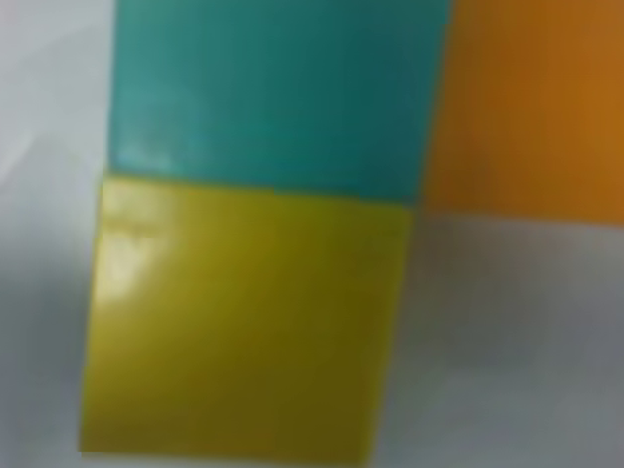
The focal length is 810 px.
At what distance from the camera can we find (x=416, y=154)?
0.348 feet

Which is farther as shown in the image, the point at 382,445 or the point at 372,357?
the point at 382,445

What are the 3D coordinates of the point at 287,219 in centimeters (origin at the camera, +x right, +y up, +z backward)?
(-0.3, 0.2, -10.5)

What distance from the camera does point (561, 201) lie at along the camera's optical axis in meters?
0.14

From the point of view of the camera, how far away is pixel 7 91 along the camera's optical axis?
132 millimetres

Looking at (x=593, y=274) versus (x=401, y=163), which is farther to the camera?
(x=593, y=274)

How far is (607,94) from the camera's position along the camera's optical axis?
0.434 feet

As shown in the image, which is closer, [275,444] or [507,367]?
[275,444]

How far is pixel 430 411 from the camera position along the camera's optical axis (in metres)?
0.15

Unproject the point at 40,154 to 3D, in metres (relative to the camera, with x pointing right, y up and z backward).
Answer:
(-0.045, 0.013, -0.134)

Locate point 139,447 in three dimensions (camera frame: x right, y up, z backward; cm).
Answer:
(-2.3, -2.9, -10.8)

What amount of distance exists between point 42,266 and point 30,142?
0.82 inches

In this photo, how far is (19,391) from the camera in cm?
13.9

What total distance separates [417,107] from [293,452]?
0.161ft

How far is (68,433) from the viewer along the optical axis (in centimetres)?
14.1

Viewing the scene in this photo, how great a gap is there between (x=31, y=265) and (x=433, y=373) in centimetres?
7.3

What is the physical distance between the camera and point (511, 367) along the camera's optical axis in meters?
0.14

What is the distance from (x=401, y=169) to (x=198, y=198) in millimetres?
26

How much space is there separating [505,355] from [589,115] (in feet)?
0.14

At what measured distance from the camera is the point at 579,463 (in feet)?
0.47

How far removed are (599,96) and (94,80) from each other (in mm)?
81
